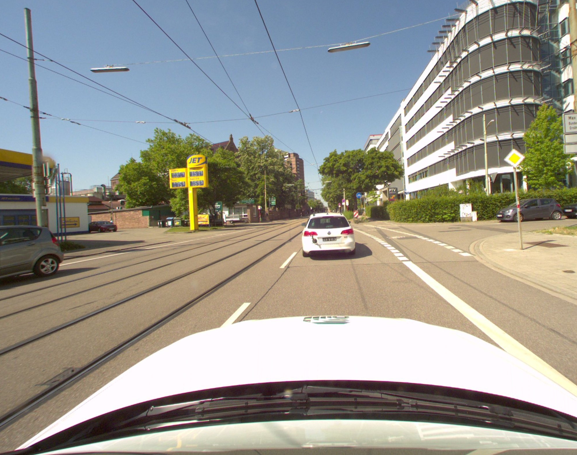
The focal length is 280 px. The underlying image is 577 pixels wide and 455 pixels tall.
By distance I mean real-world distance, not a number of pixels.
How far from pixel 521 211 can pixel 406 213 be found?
8520mm

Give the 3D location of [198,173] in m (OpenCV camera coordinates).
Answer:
(-9.19, -5.69, 30.56)

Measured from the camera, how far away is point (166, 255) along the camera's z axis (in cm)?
1294

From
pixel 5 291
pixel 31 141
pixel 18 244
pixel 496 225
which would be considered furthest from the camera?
pixel 496 225

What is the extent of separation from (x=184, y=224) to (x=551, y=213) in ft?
136

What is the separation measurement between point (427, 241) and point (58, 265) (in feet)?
42.4

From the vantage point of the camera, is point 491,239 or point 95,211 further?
point 95,211

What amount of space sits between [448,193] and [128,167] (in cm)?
4779

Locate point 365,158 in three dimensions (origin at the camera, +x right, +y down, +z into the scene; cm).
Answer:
(920, -798, 3167)

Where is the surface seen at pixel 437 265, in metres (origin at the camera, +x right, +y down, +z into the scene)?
(3.93, 0.98, 7.01)

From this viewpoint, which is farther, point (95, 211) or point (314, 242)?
point (95, 211)

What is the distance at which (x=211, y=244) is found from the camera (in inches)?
653

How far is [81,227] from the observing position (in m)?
37.0

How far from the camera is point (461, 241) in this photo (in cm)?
1034

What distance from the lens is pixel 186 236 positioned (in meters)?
26.5

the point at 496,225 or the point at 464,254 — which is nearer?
the point at 464,254

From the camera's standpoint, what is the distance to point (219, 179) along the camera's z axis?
41.6 meters

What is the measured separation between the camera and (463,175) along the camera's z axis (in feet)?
92.0

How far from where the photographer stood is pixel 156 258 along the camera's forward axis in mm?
11865

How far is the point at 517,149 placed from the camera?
76.2ft

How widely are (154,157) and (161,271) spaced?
5471cm

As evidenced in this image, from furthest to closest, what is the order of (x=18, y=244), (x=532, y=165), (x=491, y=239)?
(x=532, y=165) > (x=491, y=239) > (x=18, y=244)

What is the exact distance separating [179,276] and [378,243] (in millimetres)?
7730
